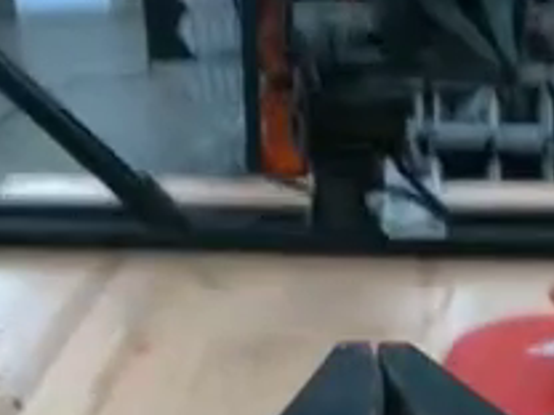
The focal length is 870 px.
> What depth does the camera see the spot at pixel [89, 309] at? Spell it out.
Sixty-two centimetres.
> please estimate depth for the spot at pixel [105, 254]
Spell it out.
Seventy-one centimetres.
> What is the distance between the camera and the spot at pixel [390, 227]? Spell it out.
Sixty-nine centimetres.
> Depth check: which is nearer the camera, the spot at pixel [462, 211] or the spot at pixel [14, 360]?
The spot at pixel [14, 360].
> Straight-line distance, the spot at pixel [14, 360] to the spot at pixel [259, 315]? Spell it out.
Sixteen centimetres.
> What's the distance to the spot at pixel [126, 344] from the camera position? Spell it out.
Fifty-seven centimetres.
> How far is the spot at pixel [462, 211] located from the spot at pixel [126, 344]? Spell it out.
Thirty-one centimetres.
